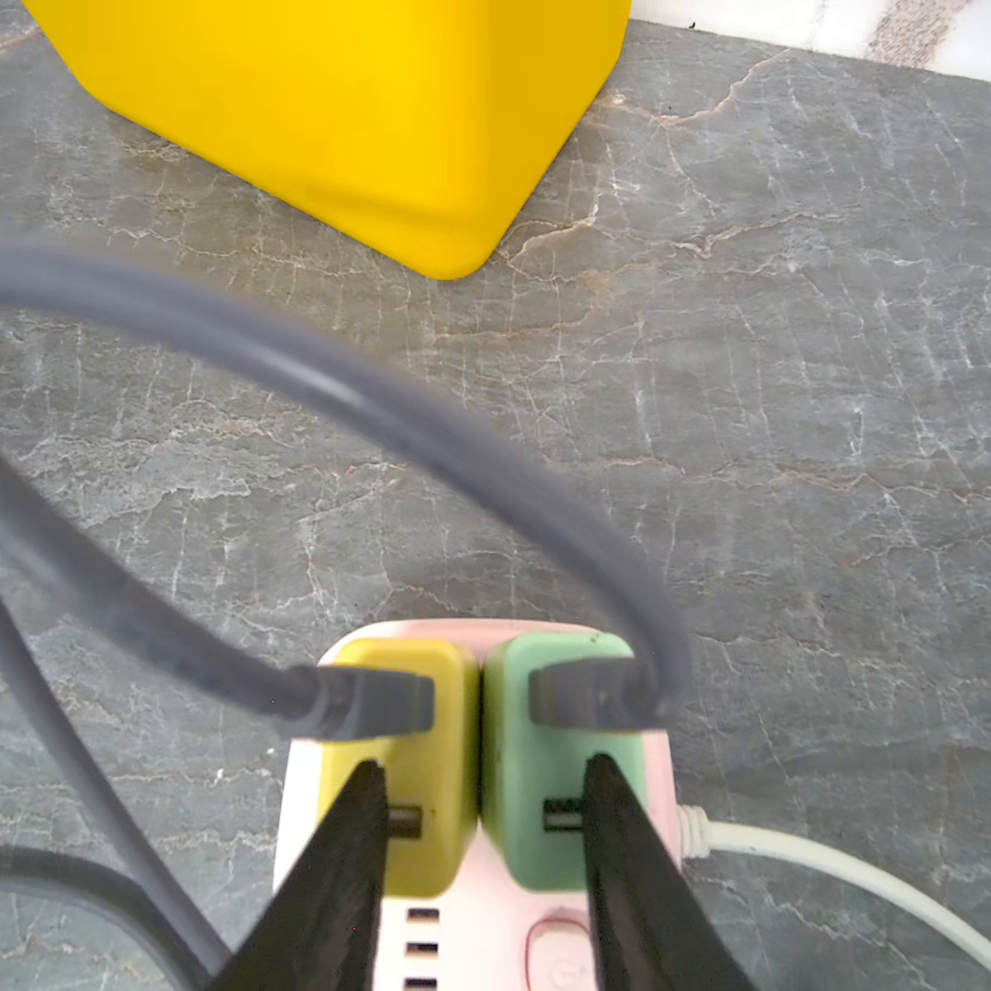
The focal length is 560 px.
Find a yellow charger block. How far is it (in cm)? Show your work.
Pixel: (433, 761)
Endpoints: (322, 764), (477, 771)
Apparent size = sqrt((477 - 322)^2 + (771 - 764)^2) = 155 px
Actual size: about 2.8 cm
Depth = focal length * actual size / apparent size = 560 * 2.8 / 155 = 10.1 cm
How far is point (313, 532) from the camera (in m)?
0.183
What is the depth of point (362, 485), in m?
0.187
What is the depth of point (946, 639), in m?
0.169
